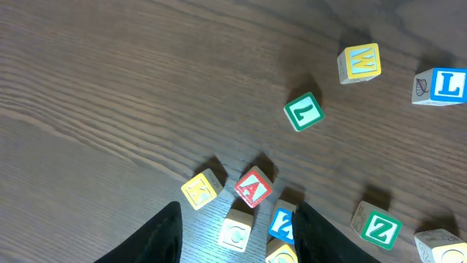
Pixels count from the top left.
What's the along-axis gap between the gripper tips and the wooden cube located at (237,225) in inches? about 4.2 inches
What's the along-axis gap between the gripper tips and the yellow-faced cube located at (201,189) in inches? about 5.0 inches
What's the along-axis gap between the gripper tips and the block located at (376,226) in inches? about 3.5 inches
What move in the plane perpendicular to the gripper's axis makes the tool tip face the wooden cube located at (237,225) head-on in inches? 0.1 inches to the right and 4.8 inches down
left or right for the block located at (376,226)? right
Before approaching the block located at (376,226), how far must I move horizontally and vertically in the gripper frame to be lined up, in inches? 5.3 inches to the right and 4.2 inches down
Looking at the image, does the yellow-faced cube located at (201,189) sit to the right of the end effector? no
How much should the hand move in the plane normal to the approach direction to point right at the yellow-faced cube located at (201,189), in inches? 1.4 inches to the left and 3.7 inches down
